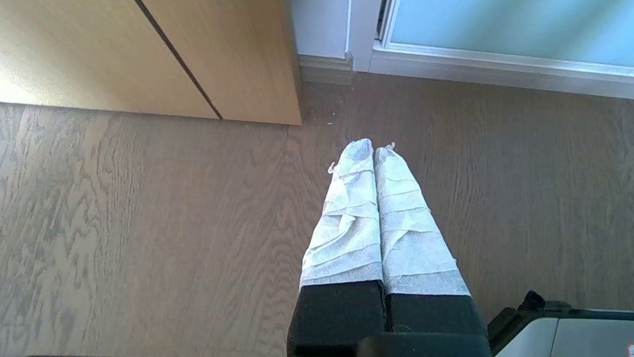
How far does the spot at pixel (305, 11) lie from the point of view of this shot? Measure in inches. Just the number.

23.3

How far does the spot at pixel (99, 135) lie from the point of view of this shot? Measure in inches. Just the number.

29.3

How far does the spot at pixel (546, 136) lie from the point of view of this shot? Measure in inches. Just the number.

29.1

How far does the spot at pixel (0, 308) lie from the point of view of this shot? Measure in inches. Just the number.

26.8

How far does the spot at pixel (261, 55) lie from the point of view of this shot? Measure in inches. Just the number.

19.6

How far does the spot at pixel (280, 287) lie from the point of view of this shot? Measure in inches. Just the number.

26.7

